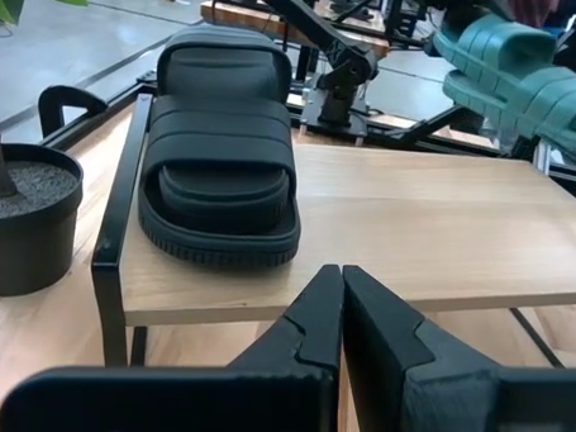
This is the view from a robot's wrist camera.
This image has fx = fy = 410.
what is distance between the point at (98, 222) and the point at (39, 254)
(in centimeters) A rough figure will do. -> 12 cm.
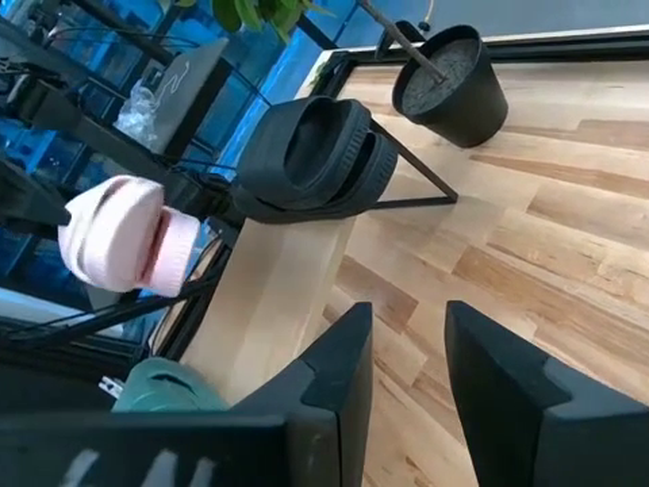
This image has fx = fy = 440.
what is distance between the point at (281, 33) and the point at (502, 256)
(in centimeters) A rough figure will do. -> 30 cm.
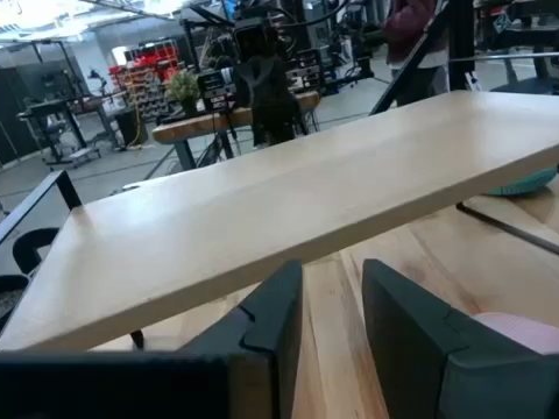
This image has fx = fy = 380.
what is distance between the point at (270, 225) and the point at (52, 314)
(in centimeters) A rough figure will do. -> 10 cm.
